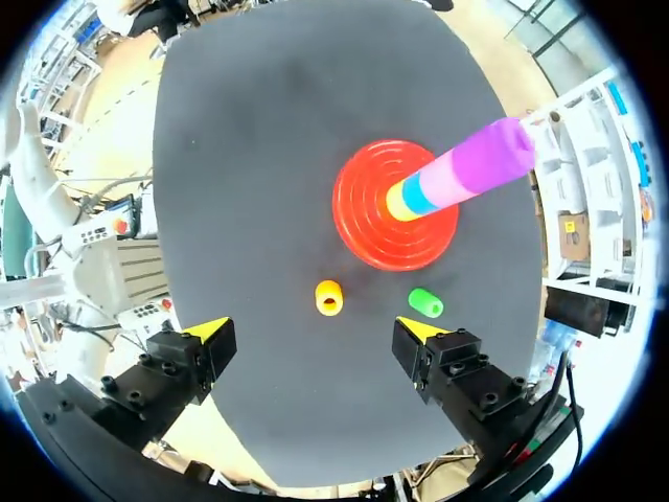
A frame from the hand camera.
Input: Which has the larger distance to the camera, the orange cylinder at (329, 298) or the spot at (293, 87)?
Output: the spot at (293, 87)
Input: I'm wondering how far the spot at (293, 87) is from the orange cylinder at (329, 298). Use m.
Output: 0.306 metres
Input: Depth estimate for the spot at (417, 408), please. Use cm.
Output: 27.3 centimetres
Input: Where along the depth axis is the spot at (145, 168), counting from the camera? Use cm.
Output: 104.3 centimetres
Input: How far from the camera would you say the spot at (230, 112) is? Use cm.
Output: 27.6 centimetres
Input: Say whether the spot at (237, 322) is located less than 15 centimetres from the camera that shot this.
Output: no
